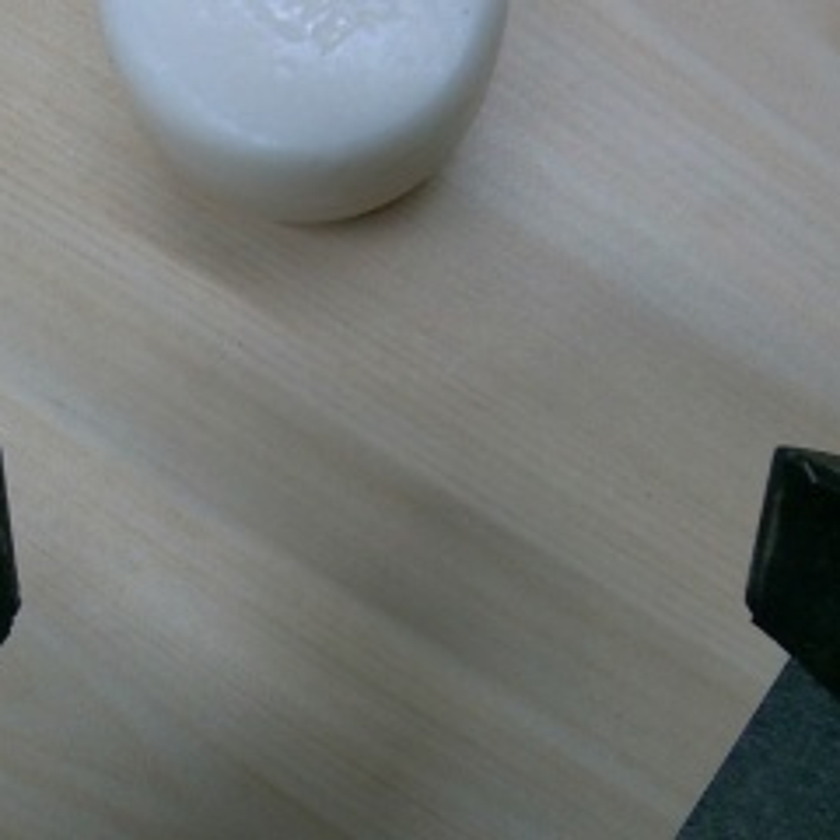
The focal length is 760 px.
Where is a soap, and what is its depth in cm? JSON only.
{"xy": [306, 92], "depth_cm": 11.3}
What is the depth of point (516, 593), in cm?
14.7
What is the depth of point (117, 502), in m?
0.150
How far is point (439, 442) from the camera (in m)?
0.148
